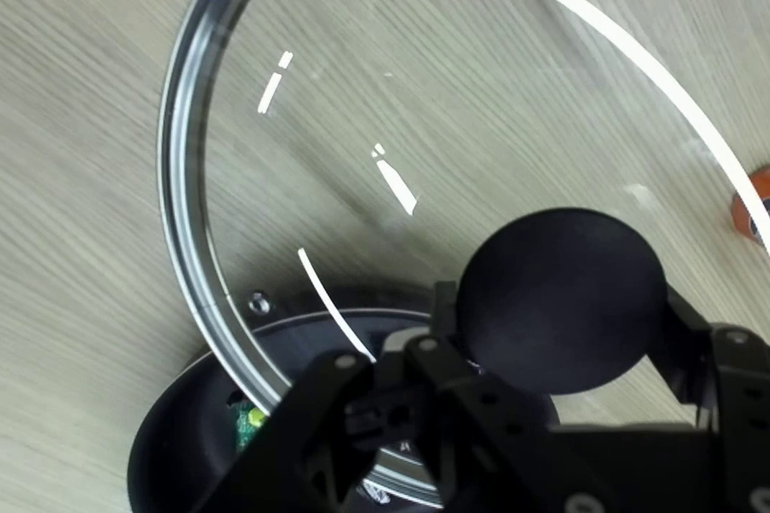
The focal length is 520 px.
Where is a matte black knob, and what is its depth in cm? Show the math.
Pixel: (562, 283)
Opposite edges: (461, 278), (661, 323)
Span in pixels = sqrt((661 - 461)**2 + (323 - 278)**2) = 205 px
Physical span ~ 5.7 cm
Distance = focal length * physical span / span in pixels = 520 * 5.7 / 205 = 14.5 cm
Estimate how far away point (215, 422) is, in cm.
37.4
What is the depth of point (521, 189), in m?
0.34
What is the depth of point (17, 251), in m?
0.30
